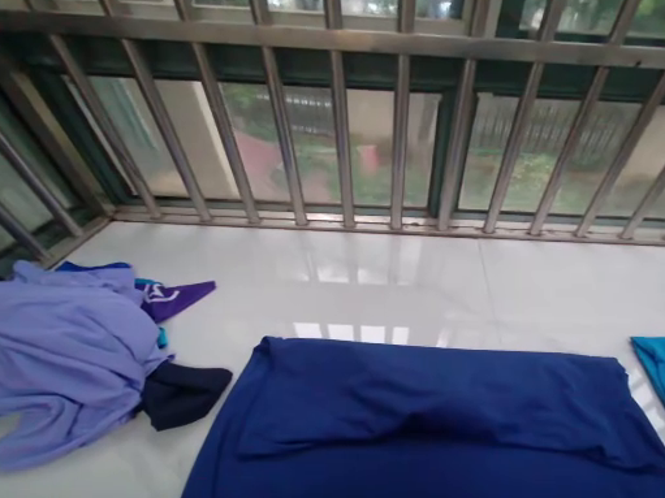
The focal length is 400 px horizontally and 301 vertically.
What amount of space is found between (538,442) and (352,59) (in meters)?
0.766

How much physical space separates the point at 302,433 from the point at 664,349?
53.0 cm

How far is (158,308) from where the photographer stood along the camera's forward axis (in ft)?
2.271

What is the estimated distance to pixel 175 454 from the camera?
469 mm

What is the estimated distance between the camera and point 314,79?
0.748 meters

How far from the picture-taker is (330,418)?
461mm

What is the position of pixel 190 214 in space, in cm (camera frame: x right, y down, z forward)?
(-28.8, -8.8, 95.5)

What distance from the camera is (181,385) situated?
1.731 ft

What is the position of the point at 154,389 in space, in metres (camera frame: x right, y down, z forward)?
(-0.213, 0.230, 0.521)

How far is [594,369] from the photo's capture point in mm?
474

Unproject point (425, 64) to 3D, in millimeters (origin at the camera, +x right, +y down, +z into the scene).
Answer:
(150, -375, 666)

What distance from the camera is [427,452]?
0.411 meters

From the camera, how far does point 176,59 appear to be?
0.720 m

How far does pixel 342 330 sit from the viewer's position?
1.253 m
